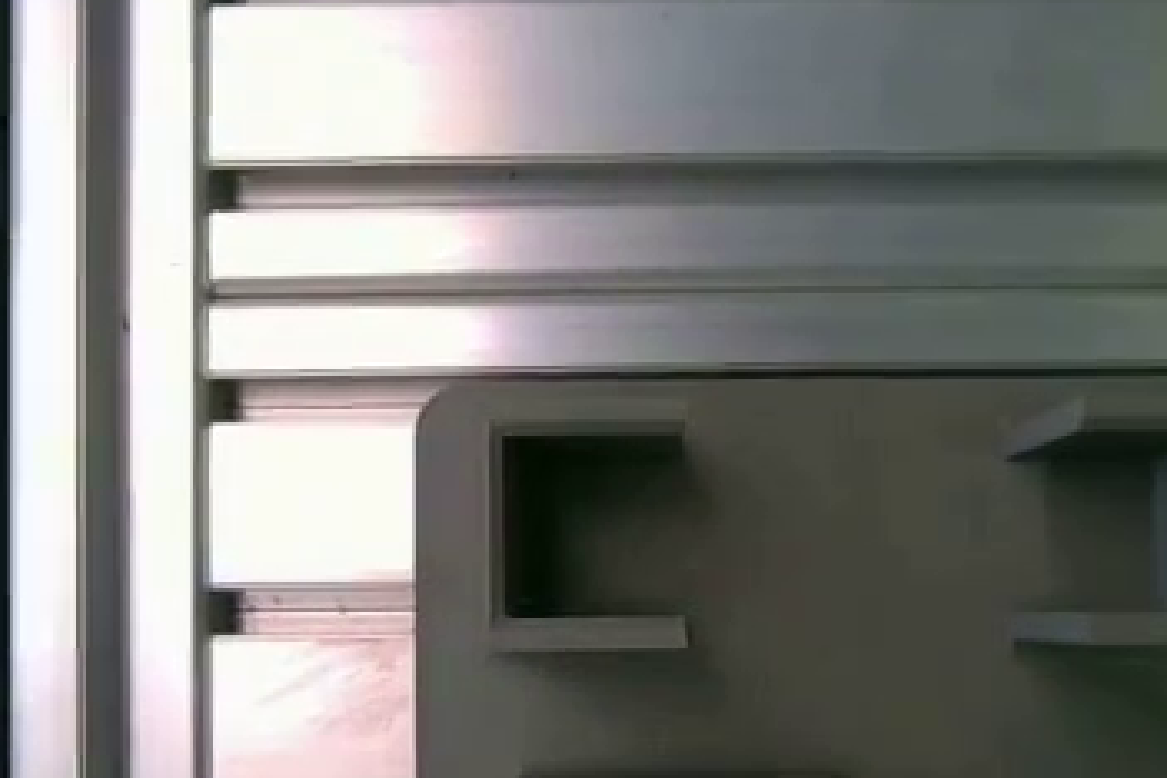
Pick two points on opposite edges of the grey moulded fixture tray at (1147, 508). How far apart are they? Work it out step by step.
True size ≈ 3.9 cm
Edge pixels: (1144, 393), (1151, 643)
Size in the image = √((1151 - 1144)² + (643 - 393)²) = 250 px
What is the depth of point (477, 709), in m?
0.240
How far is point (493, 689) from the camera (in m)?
0.240
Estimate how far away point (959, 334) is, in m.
0.248
